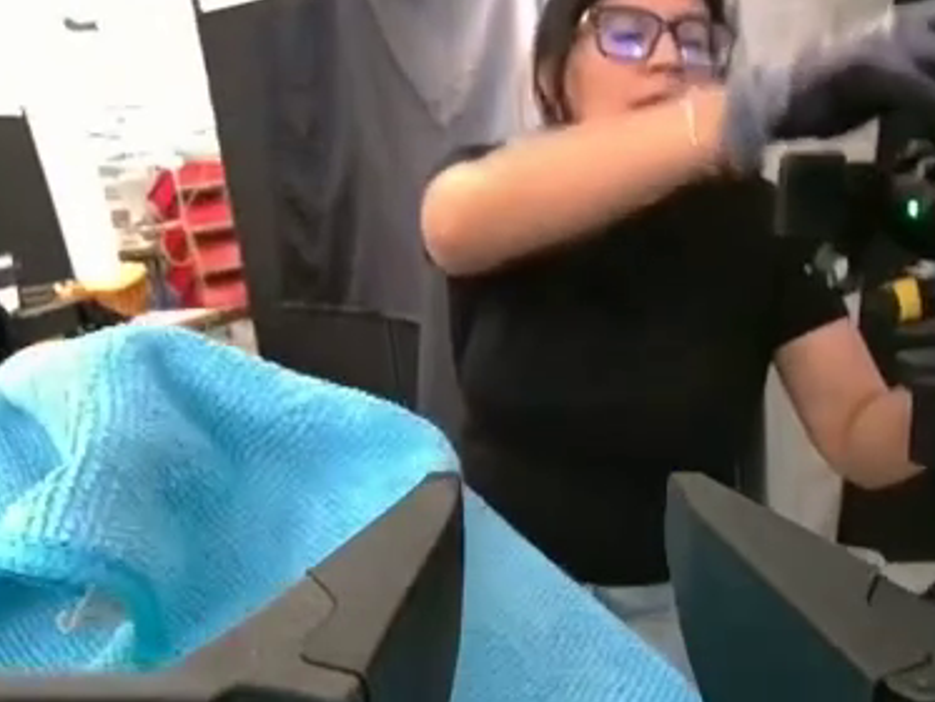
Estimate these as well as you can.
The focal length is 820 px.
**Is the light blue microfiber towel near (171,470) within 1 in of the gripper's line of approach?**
nope

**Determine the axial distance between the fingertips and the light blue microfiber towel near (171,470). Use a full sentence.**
Looking down the gripper's axis, the fingertips are behind the light blue microfiber towel near (171,470) by 1.0 in.

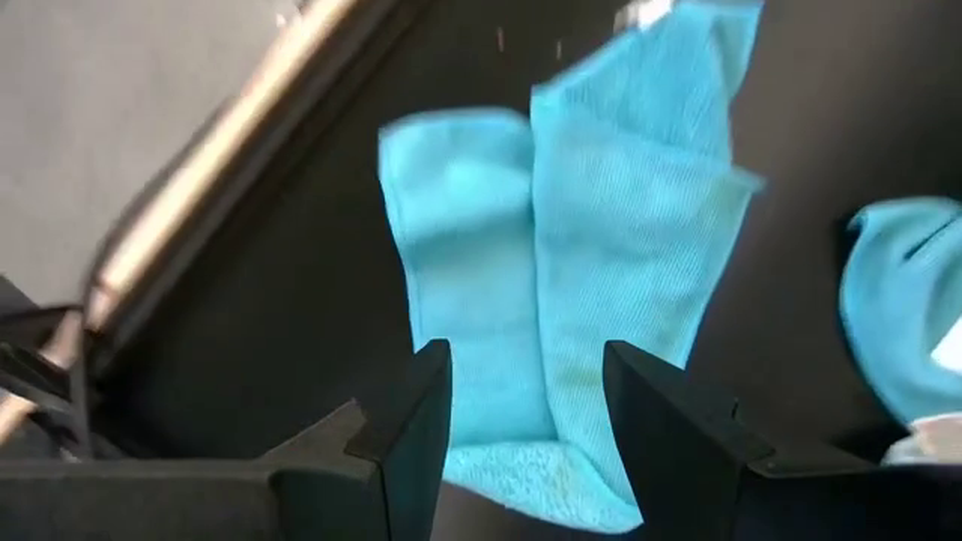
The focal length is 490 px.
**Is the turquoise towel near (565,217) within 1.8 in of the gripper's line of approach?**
yep

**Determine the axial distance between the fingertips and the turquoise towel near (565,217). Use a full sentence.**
Looking down the gripper's axis, the fingertips are behind the turquoise towel near (565,217) by 5.6 in.

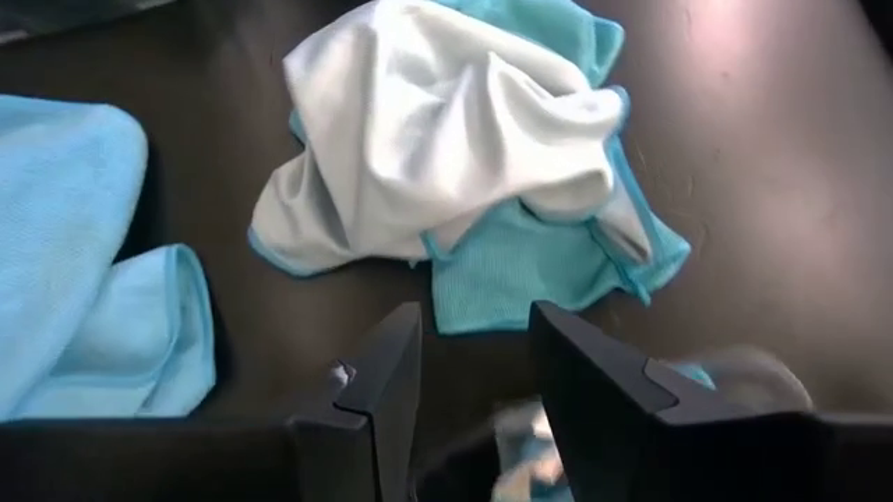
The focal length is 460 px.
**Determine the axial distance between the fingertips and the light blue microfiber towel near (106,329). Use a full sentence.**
Looking down the gripper's axis, the fingertips are behind the light blue microfiber towel near (106,329) by 3.5 in.

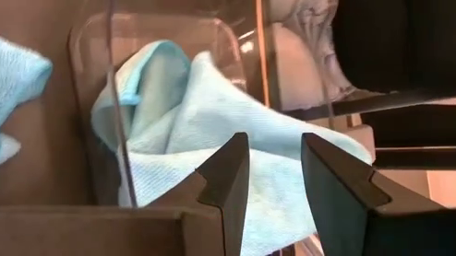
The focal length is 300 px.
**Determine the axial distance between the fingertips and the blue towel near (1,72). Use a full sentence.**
Looking down the gripper's axis, the fingertips are behind the blue towel near (1,72) by 1.7 in.

